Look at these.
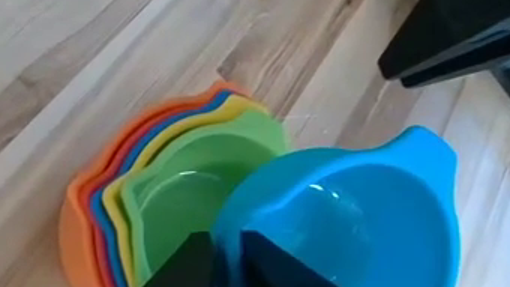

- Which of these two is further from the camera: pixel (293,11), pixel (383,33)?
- Pixel (383,33).
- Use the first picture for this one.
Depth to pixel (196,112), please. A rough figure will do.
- Around 0.15 metres.
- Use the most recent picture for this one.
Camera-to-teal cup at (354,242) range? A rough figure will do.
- Around 0.13 metres.
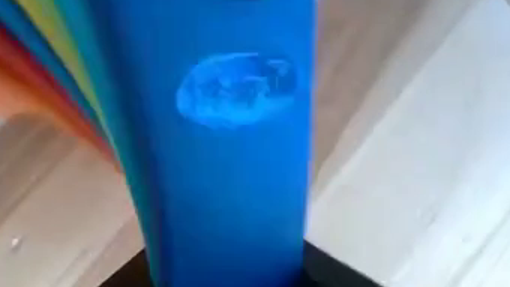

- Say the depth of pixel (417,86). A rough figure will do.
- Around 0.18 metres.
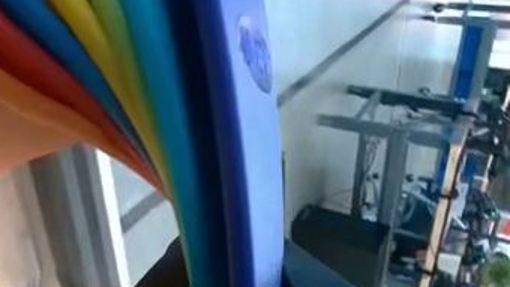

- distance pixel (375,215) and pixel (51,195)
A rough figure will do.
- Around 3.26 metres.
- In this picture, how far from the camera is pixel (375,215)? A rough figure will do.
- Around 3.30 metres.
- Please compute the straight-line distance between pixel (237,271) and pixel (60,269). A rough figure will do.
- Around 0.17 metres.
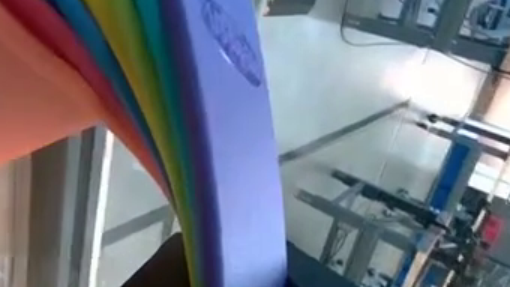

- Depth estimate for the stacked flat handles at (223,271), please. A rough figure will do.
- Around 0.07 metres.
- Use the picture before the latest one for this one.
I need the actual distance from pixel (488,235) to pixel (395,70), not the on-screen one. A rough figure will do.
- Around 1.52 metres.
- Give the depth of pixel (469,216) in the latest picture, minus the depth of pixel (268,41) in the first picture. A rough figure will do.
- 3.78 metres.
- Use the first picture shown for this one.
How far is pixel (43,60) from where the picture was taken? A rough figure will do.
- Around 0.19 metres.
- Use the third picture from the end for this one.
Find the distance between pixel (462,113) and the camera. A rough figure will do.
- Around 0.19 metres.
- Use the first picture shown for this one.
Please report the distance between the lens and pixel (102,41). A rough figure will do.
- Around 0.20 metres.
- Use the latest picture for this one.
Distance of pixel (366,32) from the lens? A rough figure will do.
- Around 2.99 metres.
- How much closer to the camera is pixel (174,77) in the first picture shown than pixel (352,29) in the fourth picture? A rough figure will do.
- 2.60 metres.
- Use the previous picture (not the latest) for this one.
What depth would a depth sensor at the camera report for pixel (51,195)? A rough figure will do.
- Around 0.19 metres.
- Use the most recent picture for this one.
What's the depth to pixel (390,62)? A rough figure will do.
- Around 3.59 metres.
